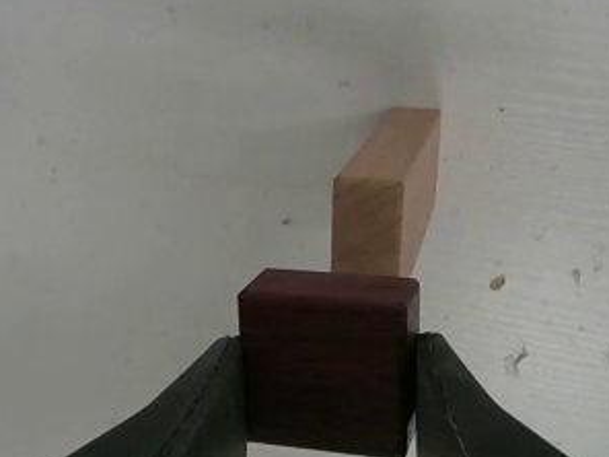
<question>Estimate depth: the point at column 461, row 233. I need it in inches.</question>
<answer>10.0 inches</answer>
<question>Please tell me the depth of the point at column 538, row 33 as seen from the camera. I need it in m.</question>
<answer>0.230 meters</answer>
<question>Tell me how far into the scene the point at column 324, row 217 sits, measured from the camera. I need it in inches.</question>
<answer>10.3 inches</answer>
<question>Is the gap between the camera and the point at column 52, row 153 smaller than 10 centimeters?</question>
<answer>no</answer>
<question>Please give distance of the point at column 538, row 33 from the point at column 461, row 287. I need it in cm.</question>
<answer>8.1 centimeters</answer>
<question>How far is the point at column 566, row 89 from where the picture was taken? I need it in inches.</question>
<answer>9.2 inches</answer>
